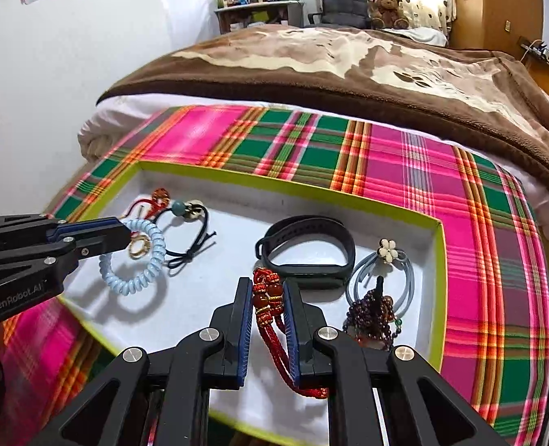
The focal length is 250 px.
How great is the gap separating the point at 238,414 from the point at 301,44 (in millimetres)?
1089

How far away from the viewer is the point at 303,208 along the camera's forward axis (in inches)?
7.31

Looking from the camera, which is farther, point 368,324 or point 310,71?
point 310,71

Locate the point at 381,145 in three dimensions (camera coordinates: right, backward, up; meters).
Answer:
(0.121, -0.255, 0.087)

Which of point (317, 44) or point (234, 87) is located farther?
point (317, 44)

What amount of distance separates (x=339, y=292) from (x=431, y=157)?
0.200 metres

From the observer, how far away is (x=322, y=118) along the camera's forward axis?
0.981 feet

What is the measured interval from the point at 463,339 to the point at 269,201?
0.180m

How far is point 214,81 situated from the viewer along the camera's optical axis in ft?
1.552

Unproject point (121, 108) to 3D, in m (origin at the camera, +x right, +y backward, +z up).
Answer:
(-0.397, -0.516, 0.301)

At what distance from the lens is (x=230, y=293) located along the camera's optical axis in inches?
6.32

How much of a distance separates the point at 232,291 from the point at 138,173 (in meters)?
0.162

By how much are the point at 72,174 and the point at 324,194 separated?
60.37 inches

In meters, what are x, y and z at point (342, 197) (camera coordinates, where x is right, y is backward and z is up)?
(0.047, -0.170, 0.017)

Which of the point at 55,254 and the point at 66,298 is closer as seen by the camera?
the point at 55,254

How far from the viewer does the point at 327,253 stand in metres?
0.175

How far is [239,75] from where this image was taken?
1.533ft

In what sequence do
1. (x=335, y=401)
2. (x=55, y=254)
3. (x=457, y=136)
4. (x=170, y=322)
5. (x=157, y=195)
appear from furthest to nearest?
(x=457, y=136)
(x=157, y=195)
(x=170, y=322)
(x=55, y=254)
(x=335, y=401)

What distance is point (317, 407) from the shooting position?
11.0 cm

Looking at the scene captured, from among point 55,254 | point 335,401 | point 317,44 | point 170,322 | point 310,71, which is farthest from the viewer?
point 317,44

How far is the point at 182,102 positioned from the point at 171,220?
1.301ft

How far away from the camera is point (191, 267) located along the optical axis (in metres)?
0.175

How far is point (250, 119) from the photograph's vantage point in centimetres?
31.3
